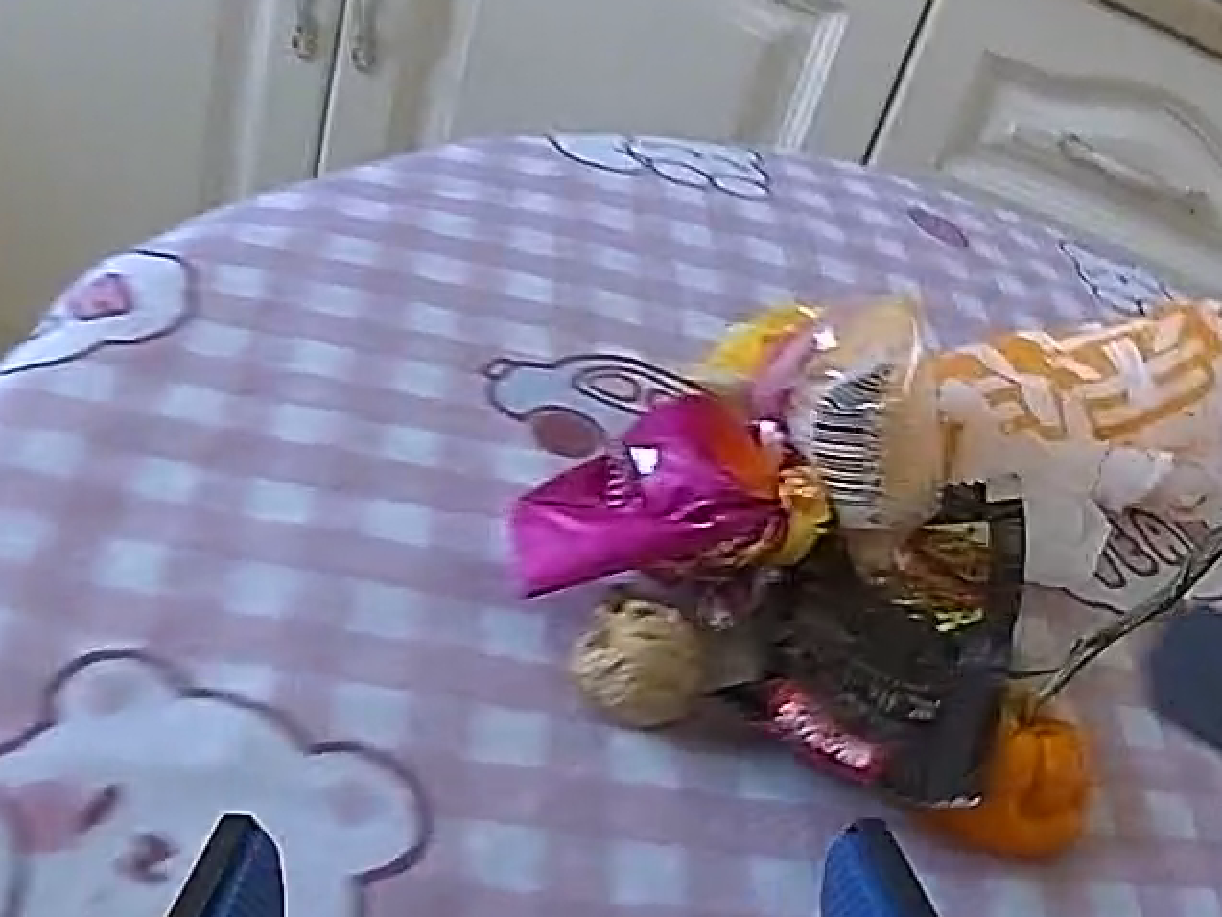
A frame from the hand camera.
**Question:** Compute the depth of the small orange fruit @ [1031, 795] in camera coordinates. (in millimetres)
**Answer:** 208 millimetres.

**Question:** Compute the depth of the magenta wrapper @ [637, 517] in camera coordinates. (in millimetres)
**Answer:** 219 millimetres.

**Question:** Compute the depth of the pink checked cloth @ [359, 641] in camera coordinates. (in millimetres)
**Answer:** 213 millimetres.

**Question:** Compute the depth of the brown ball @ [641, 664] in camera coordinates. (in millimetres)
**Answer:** 209 millimetres.

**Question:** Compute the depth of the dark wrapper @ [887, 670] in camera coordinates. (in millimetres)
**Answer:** 221 millimetres.

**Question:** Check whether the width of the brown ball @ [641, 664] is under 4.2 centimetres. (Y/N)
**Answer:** Y.

